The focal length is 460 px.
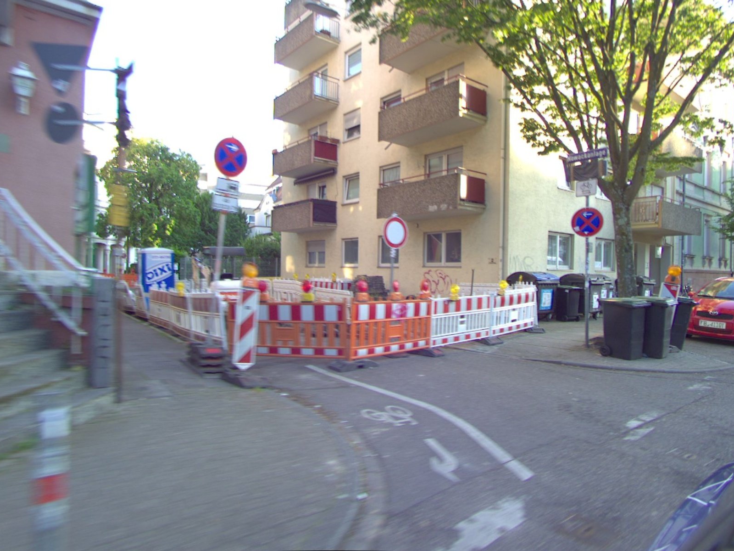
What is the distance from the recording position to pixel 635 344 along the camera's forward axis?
8507 millimetres

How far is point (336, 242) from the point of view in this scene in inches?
831

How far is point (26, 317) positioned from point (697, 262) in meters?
30.5

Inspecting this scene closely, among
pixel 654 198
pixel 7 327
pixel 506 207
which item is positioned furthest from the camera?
pixel 654 198

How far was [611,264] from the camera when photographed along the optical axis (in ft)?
63.3

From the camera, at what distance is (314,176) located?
2212cm

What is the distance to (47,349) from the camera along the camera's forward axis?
4.25m

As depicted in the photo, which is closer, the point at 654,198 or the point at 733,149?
the point at 654,198

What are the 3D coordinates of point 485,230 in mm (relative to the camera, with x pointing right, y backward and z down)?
(3802, -15043, -1416)

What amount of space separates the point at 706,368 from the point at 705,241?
23.7m

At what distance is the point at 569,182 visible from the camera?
17008 mm

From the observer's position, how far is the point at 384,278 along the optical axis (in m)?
18.6

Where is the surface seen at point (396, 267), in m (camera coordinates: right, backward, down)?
(1.14, -18.16, -0.29)

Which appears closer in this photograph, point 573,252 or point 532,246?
point 532,246

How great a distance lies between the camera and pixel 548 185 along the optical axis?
15.8 m

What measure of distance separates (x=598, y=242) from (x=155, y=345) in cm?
1668

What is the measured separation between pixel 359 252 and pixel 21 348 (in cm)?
1596

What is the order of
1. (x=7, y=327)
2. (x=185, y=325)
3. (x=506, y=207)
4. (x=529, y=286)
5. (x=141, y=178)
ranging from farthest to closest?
(x=141, y=178)
(x=506, y=207)
(x=529, y=286)
(x=185, y=325)
(x=7, y=327)

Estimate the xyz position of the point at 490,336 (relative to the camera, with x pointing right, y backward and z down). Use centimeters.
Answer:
(271, -1026, 129)

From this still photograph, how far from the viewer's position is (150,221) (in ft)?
143

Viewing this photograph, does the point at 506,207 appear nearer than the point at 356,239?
Yes

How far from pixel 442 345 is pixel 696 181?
77.5ft

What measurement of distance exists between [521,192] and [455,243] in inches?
157
